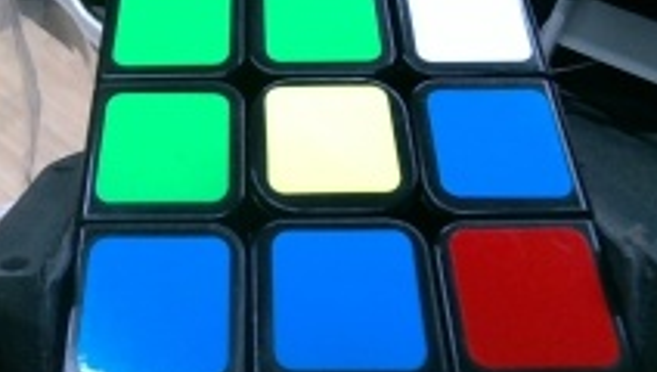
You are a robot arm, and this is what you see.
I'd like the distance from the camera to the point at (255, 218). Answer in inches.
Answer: 3.1 in
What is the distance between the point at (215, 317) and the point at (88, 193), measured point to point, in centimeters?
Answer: 2.1 cm
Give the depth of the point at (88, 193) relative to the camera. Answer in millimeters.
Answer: 76 mm
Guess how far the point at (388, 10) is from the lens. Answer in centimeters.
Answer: 9.4 cm
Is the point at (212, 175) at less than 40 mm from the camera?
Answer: no
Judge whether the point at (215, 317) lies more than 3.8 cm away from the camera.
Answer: yes
